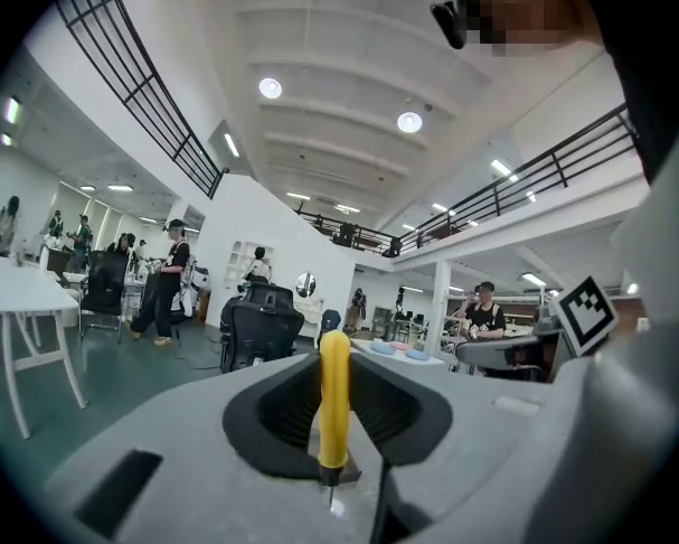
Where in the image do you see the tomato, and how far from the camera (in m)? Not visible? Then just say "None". None
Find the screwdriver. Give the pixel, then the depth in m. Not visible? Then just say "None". (333, 397), 0.09 m
